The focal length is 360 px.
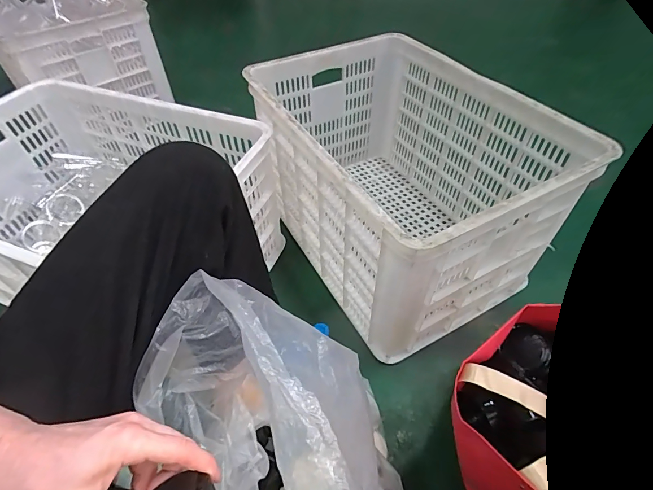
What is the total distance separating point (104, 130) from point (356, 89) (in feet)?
2.033

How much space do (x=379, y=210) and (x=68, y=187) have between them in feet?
2.461

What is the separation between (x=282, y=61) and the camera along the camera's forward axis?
2.584 feet

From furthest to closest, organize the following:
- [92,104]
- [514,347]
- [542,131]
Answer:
1. [92,104]
2. [542,131]
3. [514,347]

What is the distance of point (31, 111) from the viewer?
2.611 feet

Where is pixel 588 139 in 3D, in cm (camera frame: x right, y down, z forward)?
(40.8, -16.5, 56.1)

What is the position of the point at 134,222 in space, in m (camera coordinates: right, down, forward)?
(-0.198, -0.024, 0.373)

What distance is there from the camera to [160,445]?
288 millimetres

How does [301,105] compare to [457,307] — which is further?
[301,105]

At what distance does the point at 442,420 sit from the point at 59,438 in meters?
0.555

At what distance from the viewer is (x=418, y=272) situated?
48.1 centimetres

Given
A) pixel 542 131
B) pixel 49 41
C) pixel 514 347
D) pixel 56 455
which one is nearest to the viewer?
pixel 56 455

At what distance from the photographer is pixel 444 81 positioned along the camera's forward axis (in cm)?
77.7

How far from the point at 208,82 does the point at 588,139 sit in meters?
1.489

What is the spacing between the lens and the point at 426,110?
873 mm

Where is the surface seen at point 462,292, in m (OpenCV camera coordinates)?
(0.237, 0.082, 0.625)

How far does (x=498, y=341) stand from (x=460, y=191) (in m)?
0.506

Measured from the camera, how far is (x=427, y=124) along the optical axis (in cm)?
88.3

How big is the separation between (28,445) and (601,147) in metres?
0.759

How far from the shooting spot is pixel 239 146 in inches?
29.08

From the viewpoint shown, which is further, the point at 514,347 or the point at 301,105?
the point at 301,105

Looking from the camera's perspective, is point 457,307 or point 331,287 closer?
point 457,307

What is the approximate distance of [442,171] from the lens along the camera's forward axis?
2.966ft
